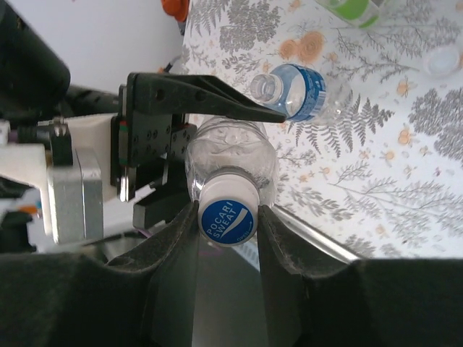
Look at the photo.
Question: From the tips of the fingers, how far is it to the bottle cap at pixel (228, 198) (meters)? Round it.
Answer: 0.02 meters

